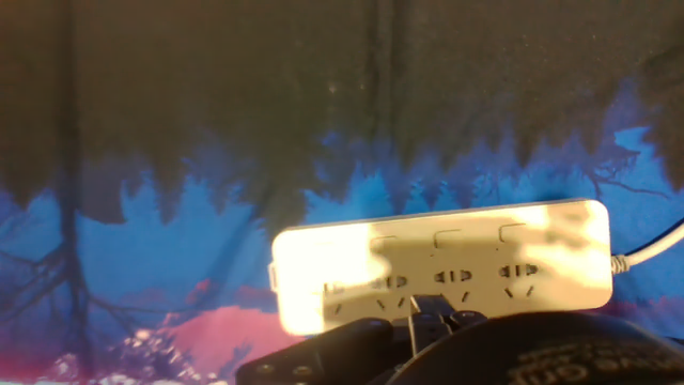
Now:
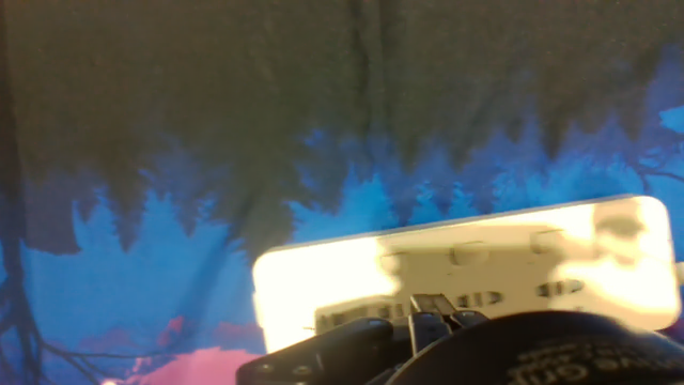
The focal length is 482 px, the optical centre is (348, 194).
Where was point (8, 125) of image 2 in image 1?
[69, 112]
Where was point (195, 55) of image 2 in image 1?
[231, 63]
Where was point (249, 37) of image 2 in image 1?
[278, 51]
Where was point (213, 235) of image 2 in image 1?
[239, 214]
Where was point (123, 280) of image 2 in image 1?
[162, 248]
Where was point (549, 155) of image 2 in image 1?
[521, 163]
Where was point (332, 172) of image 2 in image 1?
[341, 167]
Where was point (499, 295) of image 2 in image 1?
[470, 274]
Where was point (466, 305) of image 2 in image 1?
[443, 280]
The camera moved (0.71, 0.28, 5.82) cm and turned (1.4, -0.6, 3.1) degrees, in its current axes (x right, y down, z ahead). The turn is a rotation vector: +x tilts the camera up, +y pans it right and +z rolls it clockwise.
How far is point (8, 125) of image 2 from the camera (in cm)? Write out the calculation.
Match in image 1: (69, 112)
Lens distortion: small
Without the rotation = (69, 112) rotated by (-1.4, 0.6, -3.1) degrees = (73, 139)
Disparity in x = 73 - 8 = 65 px
Pixels from centre = 73 - 348 = -275 px
Depth = (focal length · move right - pixels from centre · move ahead) / disparity = (482 · 0.71 - (-275) · 5.82) / 65 = (342.22 - (-1600.5)) / 65 = 1942.72 / 65 = 29.9 cm
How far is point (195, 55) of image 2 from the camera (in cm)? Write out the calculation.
Match in image 1: (231, 63)
Lens distortion: small
Without the rotation = (231, 63) rotated by (-1.4, 0.6, -3.1) degrees = (231, 82)
Disparity in x = 231 - 195 = 36 px
Pixels from centre = 231 - 348 = -117 px
Depth = (focal length · move right - pixels from centre · move ahead) / disparity = (482 · 0.71 - (-117) · 5.82) / 36 = (342.22 - (-680.94)) / 36 = 1023.16 / 36 = 28.4 cm
